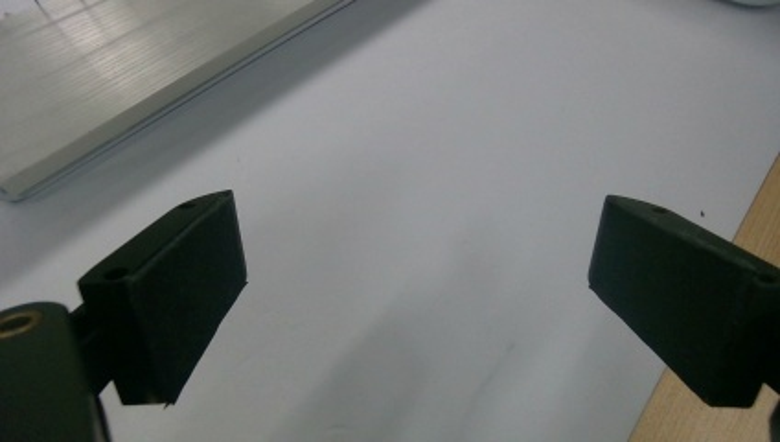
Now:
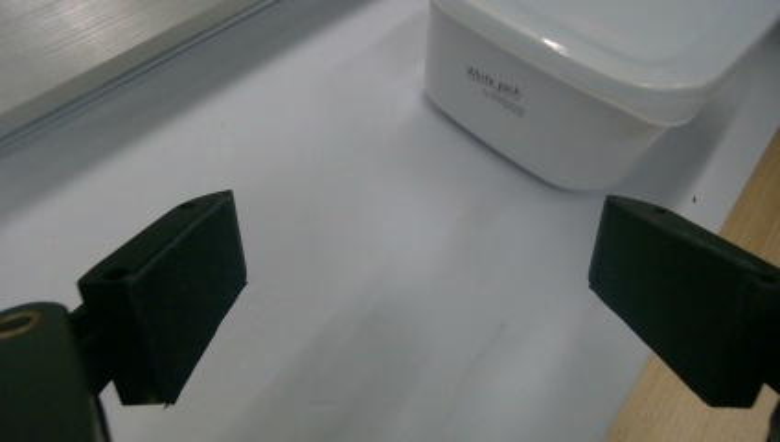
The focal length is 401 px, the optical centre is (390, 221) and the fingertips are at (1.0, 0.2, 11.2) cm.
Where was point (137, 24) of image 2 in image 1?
[160, 71]
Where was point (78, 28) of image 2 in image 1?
[107, 77]
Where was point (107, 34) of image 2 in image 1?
[133, 81]
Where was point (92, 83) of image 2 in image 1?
[121, 127]
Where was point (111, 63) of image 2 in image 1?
[137, 107]
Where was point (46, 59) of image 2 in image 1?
[80, 108]
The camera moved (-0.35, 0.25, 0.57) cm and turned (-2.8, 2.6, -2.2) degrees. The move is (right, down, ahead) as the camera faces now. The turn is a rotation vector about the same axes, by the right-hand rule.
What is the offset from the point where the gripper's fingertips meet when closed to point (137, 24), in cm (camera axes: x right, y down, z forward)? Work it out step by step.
In image 1: (160, 71)
Lens distortion: small
Corrected for the turn = (160, 71) rotated by (2.8, -2.6, 2.2) degrees = (137, 34)
Disparity in y = 34 - 24 = 10 px
Pixels from centre = 34 - 221 = -187 px
Depth = (focal length × move down - pixels from centre × move ahead) / disparity = (401 × 0.25 - (-187) × 0.57) / 10 = (100.25 - (-106.59)) / 10 = 206.84 / 10 = 20.7 cm
Right of the camera ≈ -13.2 cm
Down from the camera ≈ -10.3 cm
Offset = (right, down, depth) - fingertips = (-13.2, -10.3, 20.7) - (1.0, 0.2, 11.2) = (-14.2, -10.5, 9.5) cm
Is that point where the fingertips would close? no
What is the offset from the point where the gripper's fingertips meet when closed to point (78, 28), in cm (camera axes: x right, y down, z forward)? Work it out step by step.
In image 1: (107, 77)
Lens distortion: small
Corrected for the turn = (107, 77) rotated by (2.8, -2.6, 2.2) degrees = (79, 37)
Disparity in y = 37 - 28 = 9 px, too small to triangulate
Estimated depth ≈ 20.5 cm
Right of the camera ≈ -16.1 cm
Down from the camera ≈ -10.0 cm
Offset = (right, down, depth) - fingertips = (-16.1, -10.0, 20.5) - (1.0, 0.2, 11.2) = (-17.1, -10.2, 9.3) cm
Is that point where the fingertips would close? no
